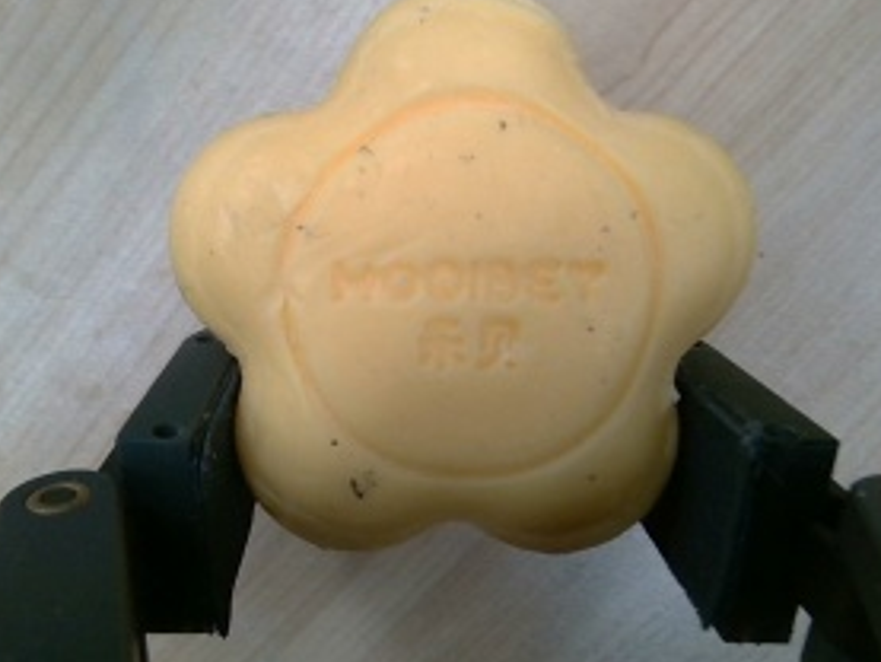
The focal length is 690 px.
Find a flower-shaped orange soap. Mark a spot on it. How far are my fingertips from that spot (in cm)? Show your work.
Where the fingertips would meet: pixel (430, 375), depth ≈ 11.2 cm
Flower-shaped orange soap: pixel (465, 240), depth ≈ 5.8 cm
Forward = object depth - fingertip depth = 5.8 - 11.2 = -5.4 cm
Right of the fingertips ≈ -0.2 cm
Down from the fingertips ≈ -1.2 cm
Distance = sqrt(forward^2 + right^2 + down^2) = sqrt((-5.4)^2 + (-0.2)^2 + (-1.2)^2) = 5.5 cm
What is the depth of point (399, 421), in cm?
6.2
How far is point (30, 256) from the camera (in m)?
0.12
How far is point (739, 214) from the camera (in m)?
0.06
